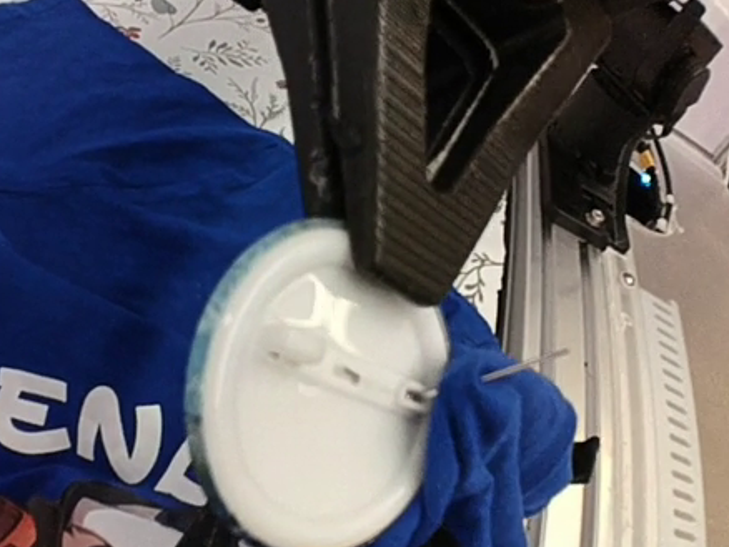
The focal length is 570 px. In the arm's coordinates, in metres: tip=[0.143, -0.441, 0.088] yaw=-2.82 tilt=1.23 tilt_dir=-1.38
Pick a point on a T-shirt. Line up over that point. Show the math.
T-shirt: at (27, 426)
Spot straight below the gripper: (318, 518)
Gap right in the picture ~ -0.069 m
Gap up in the picture ~ 0.037 m
Picture right, in the arm's axes = (cos(yaw), sin(yaw)) = (cos(-2.82), sin(-2.82)) = (-0.949, -0.316)
Picture up, in the arm's axes = (-sin(yaw), cos(yaw)) = (0.316, -0.949)
Move = gap right * picture right + gap up * picture up = -0.069 * (-0.949, -0.316) + 0.037 * (0.316, -0.949) = (0.077, -0.013) m
Target = tip + move = (0.143, -0.441) + (0.077, -0.013) = (0.220, -0.454) m
Distance to move = sqrt(0.077**2 + (-0.013)**2) = 0.078 m
Lined up already (within 0.02 m)? 0.078 >= 0.02, so no
